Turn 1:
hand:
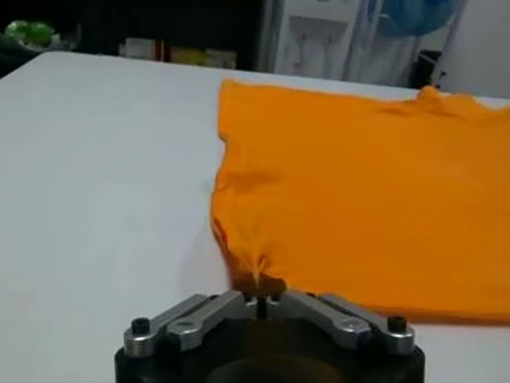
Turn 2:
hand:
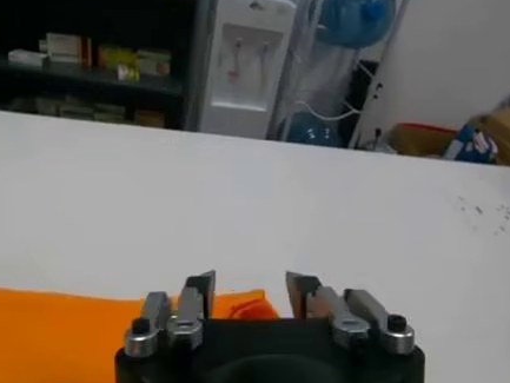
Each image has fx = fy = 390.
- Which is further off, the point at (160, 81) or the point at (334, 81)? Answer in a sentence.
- The point at (334, 81) is deeper.
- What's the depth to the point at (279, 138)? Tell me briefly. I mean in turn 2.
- Depth: 1793 mm.
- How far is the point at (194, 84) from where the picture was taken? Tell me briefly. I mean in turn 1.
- Roughly 581 mm from the viewpoint.
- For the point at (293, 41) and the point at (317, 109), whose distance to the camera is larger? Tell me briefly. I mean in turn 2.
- The point at (317, 109), by depth.
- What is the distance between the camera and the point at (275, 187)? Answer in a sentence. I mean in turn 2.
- It's about 532 mm away.
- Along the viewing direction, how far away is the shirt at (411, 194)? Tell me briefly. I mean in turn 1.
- Somewhere near 378 mm.
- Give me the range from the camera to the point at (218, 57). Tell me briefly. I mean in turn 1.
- About 1804 mm from the camera.
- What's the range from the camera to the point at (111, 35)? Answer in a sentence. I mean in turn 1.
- Its depth is about 1808 mm.
